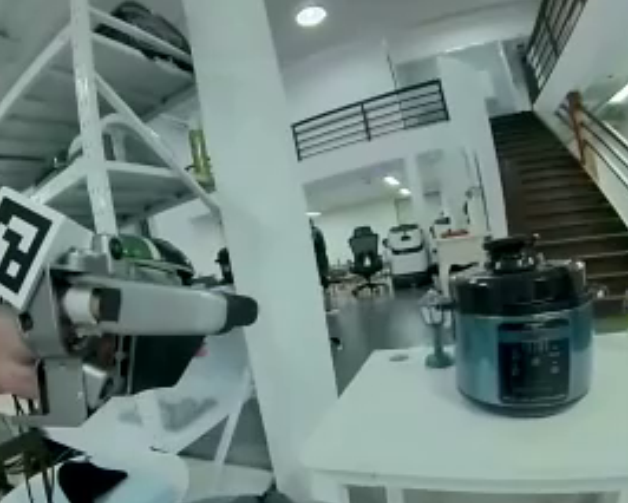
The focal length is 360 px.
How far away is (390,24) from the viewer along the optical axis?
6.502 metres

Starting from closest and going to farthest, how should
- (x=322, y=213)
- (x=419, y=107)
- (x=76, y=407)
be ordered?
(x=76, y=407), (x=419, y=107), (x=322, y=213)

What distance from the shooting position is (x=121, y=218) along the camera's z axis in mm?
1595

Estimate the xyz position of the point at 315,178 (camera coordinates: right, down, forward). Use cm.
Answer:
(3.3, -147.8, 730.9)

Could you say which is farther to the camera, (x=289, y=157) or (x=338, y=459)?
(x=289, y=157)

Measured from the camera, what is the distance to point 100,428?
103.2 cm

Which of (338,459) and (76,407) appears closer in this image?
(76,407)

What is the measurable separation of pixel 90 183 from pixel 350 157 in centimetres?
660.4

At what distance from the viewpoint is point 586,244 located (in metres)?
3.036

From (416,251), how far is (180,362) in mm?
5929

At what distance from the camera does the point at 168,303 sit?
0.191 m

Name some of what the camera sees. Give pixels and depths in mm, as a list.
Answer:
- cooker [527, 331]: 499 mm

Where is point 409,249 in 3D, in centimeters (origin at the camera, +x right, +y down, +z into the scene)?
(158.9, -6.2, 597.4)

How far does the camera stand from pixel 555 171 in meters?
4.225

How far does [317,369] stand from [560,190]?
4050 mm

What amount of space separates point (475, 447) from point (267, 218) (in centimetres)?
91.4

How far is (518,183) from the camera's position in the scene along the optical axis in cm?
260.8

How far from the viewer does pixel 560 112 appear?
4762 millimetres
